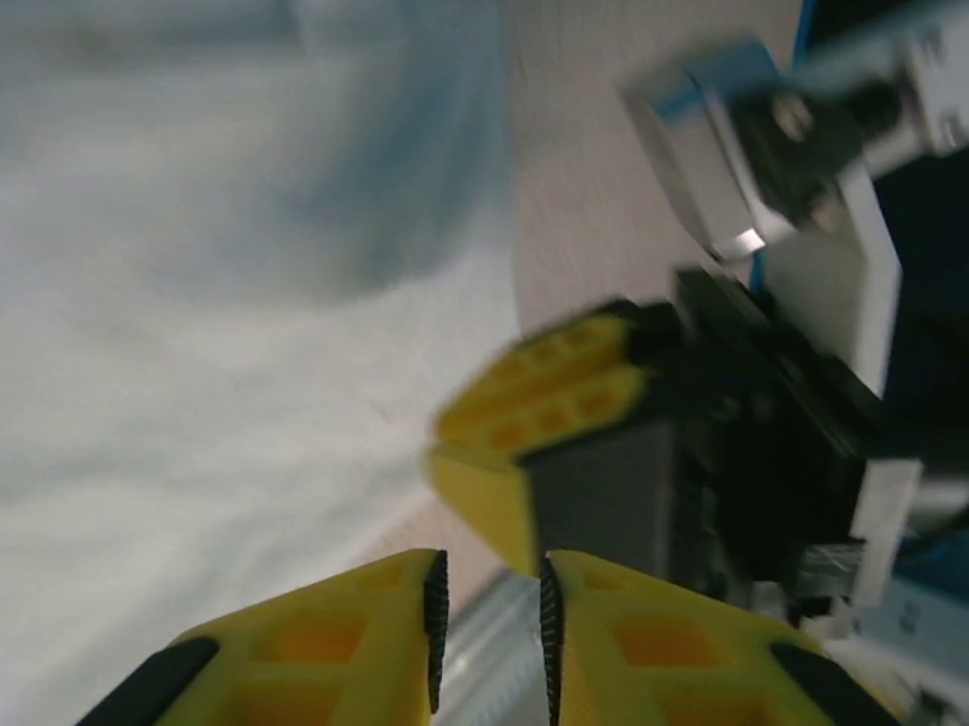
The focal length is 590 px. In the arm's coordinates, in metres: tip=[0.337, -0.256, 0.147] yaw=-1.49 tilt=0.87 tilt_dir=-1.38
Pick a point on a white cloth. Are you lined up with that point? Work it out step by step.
White cloth: at (230, 359)
Going straight down, the gripper lands at: (159, 371)
Error right in the picture ≈ 0.022 m
Error up in the picture ≈ -0.004 m
Picture right, in the arm's axes = (cos(yaw), sin(yaw)) = (cos(-1.49), sin(-1.49)) = (0.081, -0.997)
Picture up, in the arm's axes = (-sin(yaw), cos(yaw)) = (0.997, 0.081)
Move = error right × picture right + error up × picture up = 0.022 × (0.081, -0.997) + (-0.004) × (0.997, 0.081) = (-0.002, -0.022) m
Target = tip + move = (0.337, -0.256) + (-0.002, -0.022) = (0.335, -0.278) m
Length of the move = √((-0.002)² + (-0.022)²) = 0.022 m
Lined up (within 0.02 m)? 0.022 ≥ 0.02, so no
